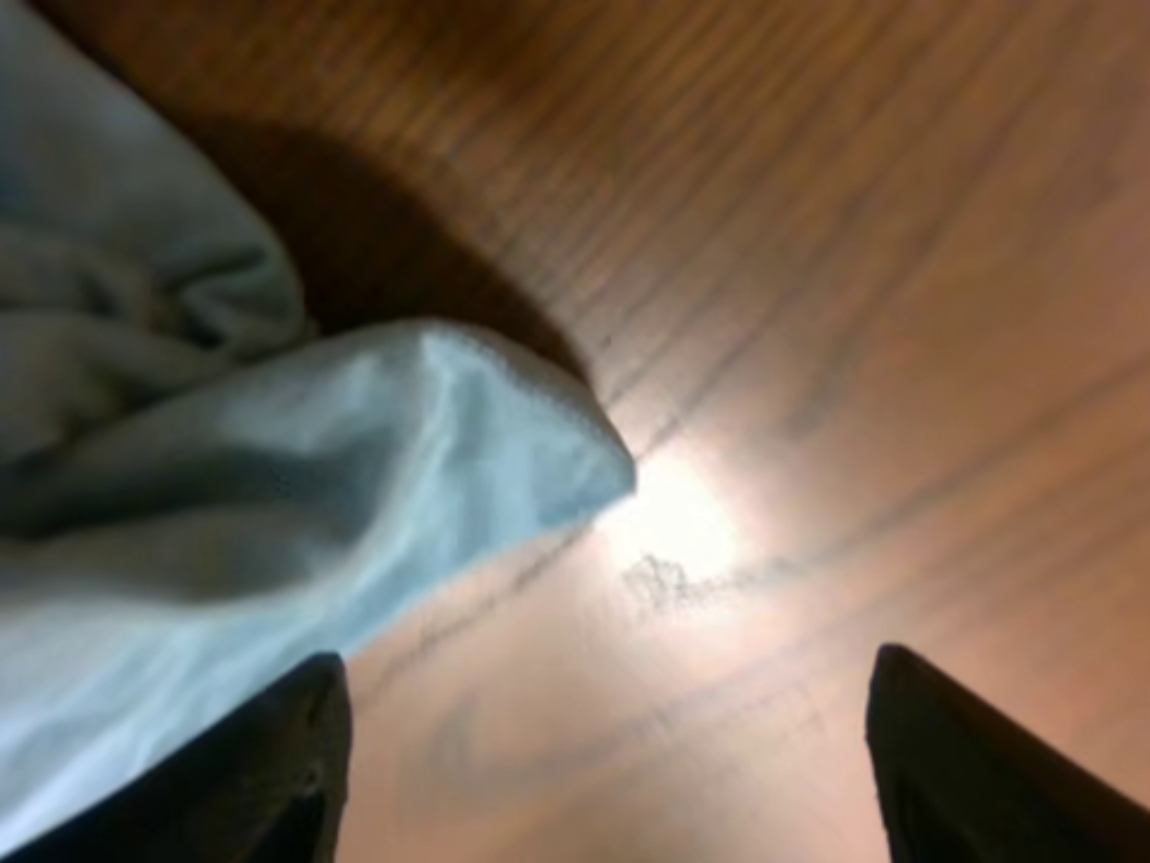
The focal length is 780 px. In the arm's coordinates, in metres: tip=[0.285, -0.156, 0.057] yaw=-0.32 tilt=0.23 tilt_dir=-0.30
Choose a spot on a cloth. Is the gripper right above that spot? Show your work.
Cloth: at (166, 492)
Going straight down, the gripper lands at: (528, 472)
Error right in the image ≈ -0.065 m
Error up in the image ≈ 0.004 m
Image right, in the arm's axes = (cos(yaw), sin(yaw)) = (cos(-0.32), sin(-0.32)) = (0.949, -0.315)
Image up, in the arm's axes = (-sin(yaw), cos(yaw)) = (0.315, 0.949)
Move = error right * image right + error up * image up = -0.065 * (0.949, -0.315) + 0.004 * (0.315, 0.949) = (-0.060, 0.024) m
Target = tip + move = (0.285, -0.156) + (-0.060, 0.024) = (0.225, -0.132) m
Distance to move = sqrt((-0.060)^2 + 0.024^2) = 0.065 m
Lined up (within 0.02 m)? 0.065 >= 0.02, so no
